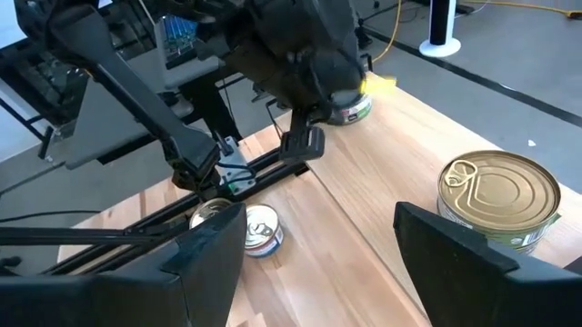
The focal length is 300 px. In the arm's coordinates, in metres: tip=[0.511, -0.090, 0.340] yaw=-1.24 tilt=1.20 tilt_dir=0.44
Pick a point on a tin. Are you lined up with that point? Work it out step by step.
Tin: at (500, 195)
Spot straight below the gripper: below the image
Gap right in the image ≈ 0.126 m
Gap up in the image ≈ 0.094 m
Image right, in the arm's axes = (cos(yaw), sin(yaw)) = (cos(-1.24), sin(-1.24)) = (0.325, -0.946)
Image up, in the arm's axes = (-sin(yaw), cos(yaw)) = (0.946, 0.325)
Move = gap right × image right + gap up × image up = 0.126 × (0.325, -0.946) + 0.094 × (0.946, 0.325) = (0.130, -0.089) m
Target = tip + move = (0.511, -0.090) + (0.130, -0.089) = (0.641, -0.179) m
Length of the move = √(0.130² + (-0.089)²) = 0.158 m
Lined up (within 0.02 m)? 0.158 ≥ 0.02, so no
